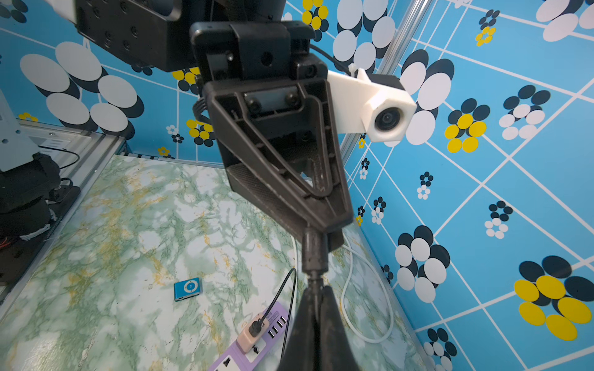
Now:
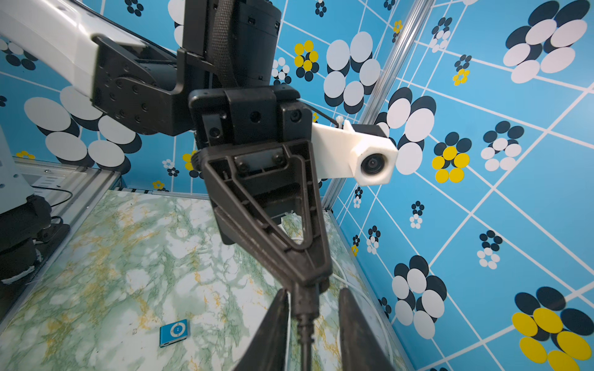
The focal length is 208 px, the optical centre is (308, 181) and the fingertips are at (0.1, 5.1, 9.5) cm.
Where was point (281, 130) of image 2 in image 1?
[294, 69]
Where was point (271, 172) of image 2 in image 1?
[284, 114]
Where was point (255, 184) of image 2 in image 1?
[268, 126]
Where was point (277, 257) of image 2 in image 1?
[296, 203]
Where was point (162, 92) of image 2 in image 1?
[156, 15]
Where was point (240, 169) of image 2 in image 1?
[251, 109]
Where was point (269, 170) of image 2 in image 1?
[282, 112]
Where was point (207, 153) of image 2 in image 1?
[212, 88]
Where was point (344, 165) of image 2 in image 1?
[357, 120]
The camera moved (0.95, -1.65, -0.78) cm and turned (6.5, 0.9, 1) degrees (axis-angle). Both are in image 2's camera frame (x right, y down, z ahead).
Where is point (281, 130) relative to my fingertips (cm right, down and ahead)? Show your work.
In image 1: (294, 69)
Lens distortion: small, but non-square pixels can throw off triangulation
Depth ≈ 13.2 cm
Right of the camera ≈ -1.7 cm
Down from the camera ≈ -3.0 cm
From the fingertips = (right, down, depth) - fingertips = (-1.7, -3.0, 13.2) - (0.1, 5.1, 9.5) = (-1.8, -8.1, 3.7) cm
Between the fingers? no
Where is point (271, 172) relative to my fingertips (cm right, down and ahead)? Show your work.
In image 1: (284, 114)
Lens distortion: small, but non-square pixels can throw off triangulation
Depth ≈ 12.4 cm
Right of the camera = (x - centre x) · depth / focal length = (271 - 308) · 12.4 / 208 = -2.2 cm
Down from the camera = (y - centre y) · depth / focal length = (172 - 181) · 12.4 / 208 = -0.5 cm
From the fingertips = (right, down, depth) - fingertips = (-2.2, -0.5, 12.4) - (0.1, 5.1, 9.5) = (-2.3, -5.6, 2.9) cm
Between the fingers? no
